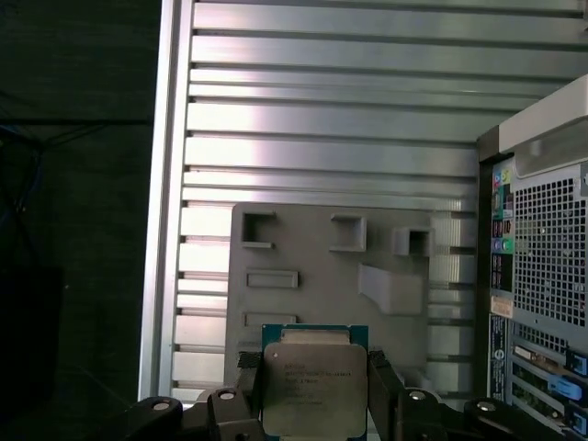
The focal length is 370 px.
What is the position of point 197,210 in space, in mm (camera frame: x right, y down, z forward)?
(-106, -15, 410)

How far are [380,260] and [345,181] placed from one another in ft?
0.314

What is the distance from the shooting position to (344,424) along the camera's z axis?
148 mm

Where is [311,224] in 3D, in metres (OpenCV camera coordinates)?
(0.022, 0.000, 0.401)

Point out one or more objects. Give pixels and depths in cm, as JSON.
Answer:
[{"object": "cpu", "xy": [311, 396], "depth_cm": 14.8}]

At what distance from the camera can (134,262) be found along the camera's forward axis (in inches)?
49.23

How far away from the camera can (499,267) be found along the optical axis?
37.0cm

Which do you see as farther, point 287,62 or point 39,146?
point 39,146

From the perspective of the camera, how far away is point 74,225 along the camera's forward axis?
1.264 metres

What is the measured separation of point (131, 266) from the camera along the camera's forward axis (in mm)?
1249

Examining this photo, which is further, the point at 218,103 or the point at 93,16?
the point at 93,16

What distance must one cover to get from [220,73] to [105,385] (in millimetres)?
1217

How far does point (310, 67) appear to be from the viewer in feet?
1.373

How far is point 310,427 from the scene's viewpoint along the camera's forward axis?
148 mm

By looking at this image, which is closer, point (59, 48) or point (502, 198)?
point (502, 198)

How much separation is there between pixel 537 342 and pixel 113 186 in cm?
129.0

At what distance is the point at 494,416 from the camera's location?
0.338 feet

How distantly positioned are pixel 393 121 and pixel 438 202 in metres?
0.105
